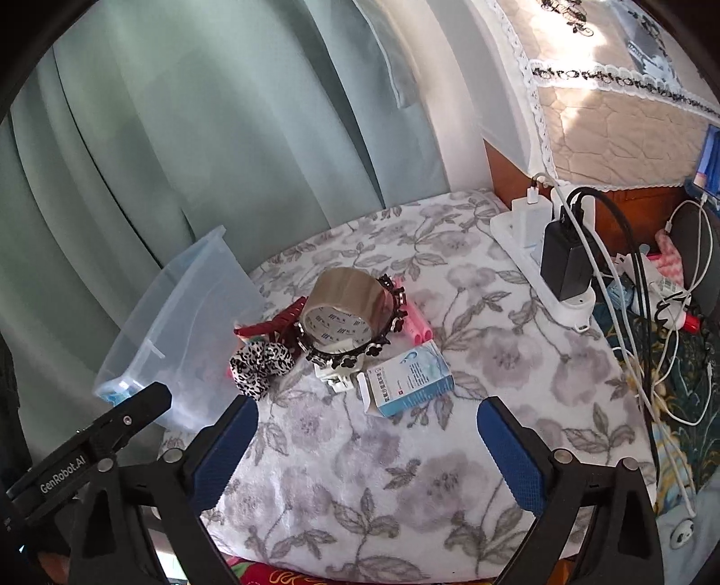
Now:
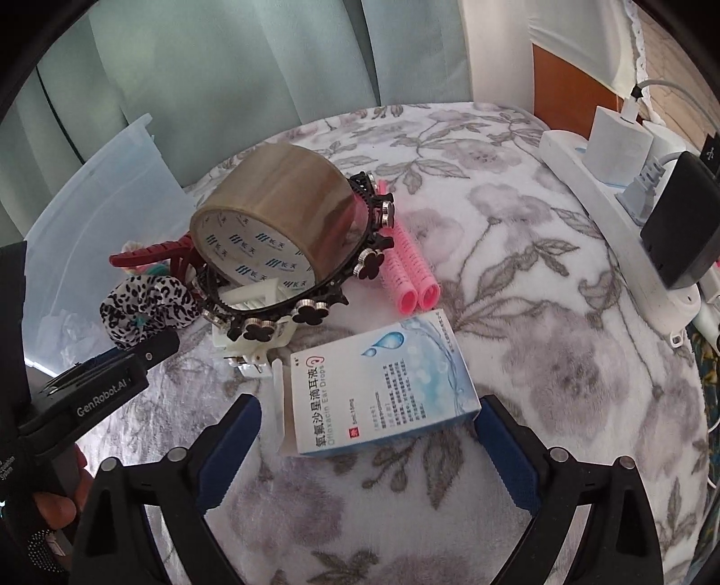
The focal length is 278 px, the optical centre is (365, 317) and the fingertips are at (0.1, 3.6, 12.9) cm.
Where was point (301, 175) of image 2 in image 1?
[355, 283]
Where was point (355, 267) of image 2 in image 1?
[391, 327]
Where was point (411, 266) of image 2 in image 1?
[417, 322]
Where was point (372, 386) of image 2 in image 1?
[405, 374]
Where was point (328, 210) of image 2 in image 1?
[373, 300]
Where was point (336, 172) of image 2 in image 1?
[372, 277]
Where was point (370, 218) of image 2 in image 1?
[394, 302]
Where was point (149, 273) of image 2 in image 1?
[258, 340]
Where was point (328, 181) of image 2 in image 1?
[369, 284]
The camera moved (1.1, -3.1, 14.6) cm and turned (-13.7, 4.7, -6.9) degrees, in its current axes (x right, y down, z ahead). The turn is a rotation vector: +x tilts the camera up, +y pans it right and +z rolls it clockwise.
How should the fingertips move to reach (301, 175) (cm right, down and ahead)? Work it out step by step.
In image 1: (355, 283)
Lens distortion: too large to triangulate
Depth ≈ 12.0 cm
Right of the camera ≈ -3.1 cm
Down from the camera ≈ -6.9 cm
From the fingertips = (right, down, depth) - fingertips = (-3.1, -6.9, 12.0) - (0.1, 3.6, 12.9) = (-3.2, -10.5, -0.9) cm
If I closed now, would that point be between the fingertips? no
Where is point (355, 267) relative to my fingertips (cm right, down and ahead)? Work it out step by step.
In image 1: (391, 327)
Lens distortion: small
With the camera's turn undone = (391, 327) rotated by (13.7, -4.7, 6.9) degrees = (371, 262)
Disparity in x = 371 - 355 = 16 px
Pixels from centre = 371 - 365 = 6 px
Depth = (focal length * move right - pixels from centre * move ahead) / disparity = (278 * 1.1 - 6 * 14.6) / 16 = (305.8 - 87.6) / 16 = 218.2 / 16 = 13.6 cm
Right of the camera = (x - centre x) * depth / focal length = (355 - 365) * 13.6 / 278 = -0.5 cm
Down from the camera = (y - centre y) * depth / focal length = (267 - 317) * 13.6 / 278 = -2.4 cm
From the fingertips = (right, down, depth) - fingertips = (-0.5, -2.4, 13.6) - (0.1, 3.6, 12.9) = (-0.6, -6.0, 0.7) cm
If I closed now, would that point be between the fingertips? no
